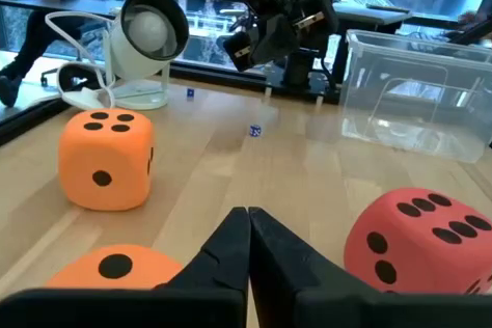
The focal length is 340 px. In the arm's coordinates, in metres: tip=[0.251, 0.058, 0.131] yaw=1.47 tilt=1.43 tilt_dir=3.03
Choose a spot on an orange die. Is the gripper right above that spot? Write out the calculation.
Orange die: pixel (106, 145)
Where the gripper would land: below the picture
Gap right in the picture: about -0.113 m
Gap up in the picture: about 0.229 m
Picture right, in the arm's axes = (cos(yaw), sin(yaw)) = (cos(1.47), sin(1.47)) = (0.101, 0.995)
Picture up, in the arm's axes = (-sin(yaw), cos(yaw)) = (-0.995, 0.101)
Move = gap right * picture right + gap up * picture up = -0.113 * (0.101, 0.995) + 0.229 * (-0.995, 0.101) = (-0.239, -0.089) m
Target = tip + move = (0.251, 0.058) + (-0.239, -0.089) = (0.012, -0.031) m
Length of the move = sqrt((-0.239)^2 + (-0.089)^2) = 0.255 m
Lined up (within 0.02 m)? 0.255 >= 0.02, so no
